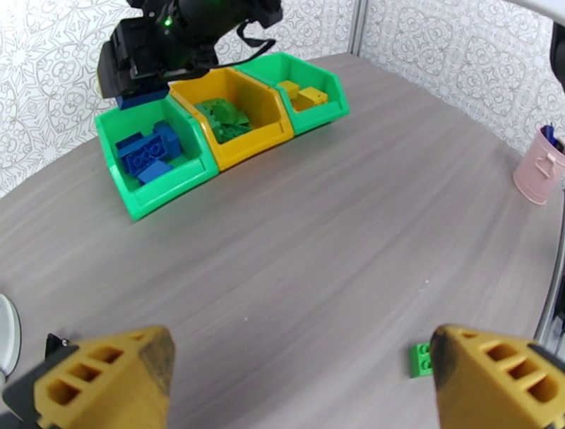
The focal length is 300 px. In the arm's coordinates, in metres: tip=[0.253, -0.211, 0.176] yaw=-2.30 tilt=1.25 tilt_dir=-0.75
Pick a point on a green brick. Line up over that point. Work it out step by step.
Green brick: at (420, 363)
Where the gripper would land: (282, 398)
Offset right in the picture ~ 0.122 m
Offset up in the picture ~ 0.022 m
Picture right, in the arm's axes = (cos(yaw), sin(yaw)) = (cos(-2.30), sin(-2.30)) = (-0.666, -0.746)
Picture up, in the arm's axes = (-sin(yaw), cos(yaw)) = (0.746, -0.666)
Move = offset right * picture right + offset up * picture up = 0.122 * (-0.666, -0.746) + 0.022 * (0.746, -0.666) = (-0.065, -0.106) m
Target = tip + move = (0.253, -0.211) + (-0.065, -0.106) = (0.188, -0.317) m
Distance to move = sqrt((-0.065)**2 + (-0.106)**2) = 0.124 m
Lined up to begin with (within 0.02 m)? 0.124 >= 0.02, so no
